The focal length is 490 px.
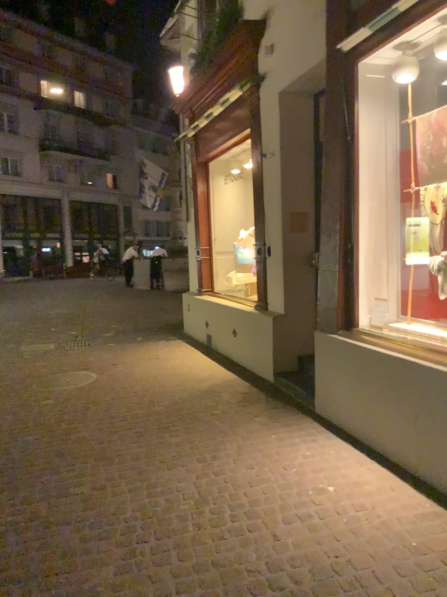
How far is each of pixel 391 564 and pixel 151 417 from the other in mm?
2482

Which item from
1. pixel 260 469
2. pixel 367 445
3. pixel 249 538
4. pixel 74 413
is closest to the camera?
pixel 249 538

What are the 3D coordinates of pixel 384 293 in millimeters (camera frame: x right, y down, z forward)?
(1236, 15, 3762)

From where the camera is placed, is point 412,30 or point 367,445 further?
point 367,445

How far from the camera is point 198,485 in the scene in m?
3.03

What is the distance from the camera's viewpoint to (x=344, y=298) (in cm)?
391

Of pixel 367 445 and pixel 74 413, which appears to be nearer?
pixel 367 445

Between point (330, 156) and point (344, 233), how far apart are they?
2.02 ft

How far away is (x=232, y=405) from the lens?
4.45 metres

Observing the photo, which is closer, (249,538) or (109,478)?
(249,538)

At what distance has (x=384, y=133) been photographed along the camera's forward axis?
3715 millimetres

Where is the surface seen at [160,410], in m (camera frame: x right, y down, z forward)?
(-0.56, 1.07, 4.43)

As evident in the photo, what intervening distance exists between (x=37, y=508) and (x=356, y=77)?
3.65 meters

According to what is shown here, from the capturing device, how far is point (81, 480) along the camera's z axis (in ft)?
10.5

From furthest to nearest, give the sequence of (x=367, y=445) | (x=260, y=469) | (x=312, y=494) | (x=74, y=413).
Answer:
(x=74, y=413) > (x=367, y=445) > (x=260, y=469) > (x=312, y=494)

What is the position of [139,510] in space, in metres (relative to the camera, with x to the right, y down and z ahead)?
(-0.47, 1.24, 2.79)

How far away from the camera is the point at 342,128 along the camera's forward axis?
12.3ft

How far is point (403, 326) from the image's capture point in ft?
11.7

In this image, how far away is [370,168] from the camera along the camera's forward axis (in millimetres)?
3758

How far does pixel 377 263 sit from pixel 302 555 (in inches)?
88.1

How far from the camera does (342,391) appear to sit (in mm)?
3775

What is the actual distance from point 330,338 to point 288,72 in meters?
2.50

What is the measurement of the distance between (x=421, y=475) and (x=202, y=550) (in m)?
1.39
